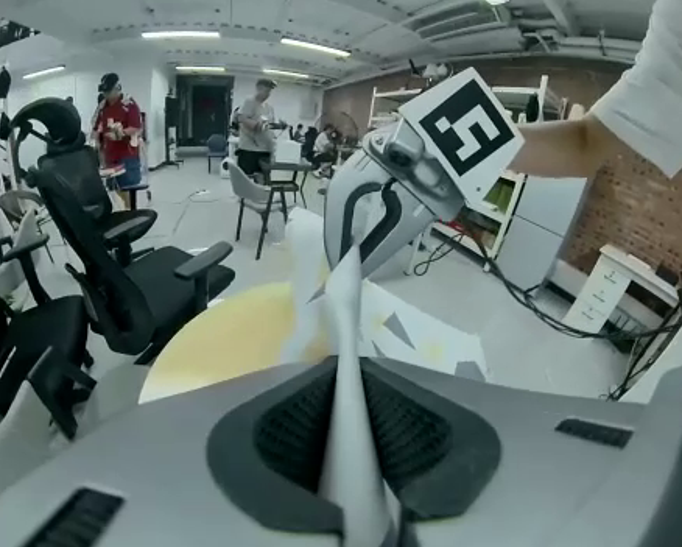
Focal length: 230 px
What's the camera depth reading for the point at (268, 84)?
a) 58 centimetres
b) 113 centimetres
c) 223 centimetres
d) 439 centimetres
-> c
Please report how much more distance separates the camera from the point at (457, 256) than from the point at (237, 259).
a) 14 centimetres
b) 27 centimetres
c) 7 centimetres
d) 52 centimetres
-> d
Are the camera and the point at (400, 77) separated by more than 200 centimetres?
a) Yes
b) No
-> a
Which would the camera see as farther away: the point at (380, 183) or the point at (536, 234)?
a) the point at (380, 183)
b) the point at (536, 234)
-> b
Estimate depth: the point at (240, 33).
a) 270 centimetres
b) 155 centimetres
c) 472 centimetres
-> a
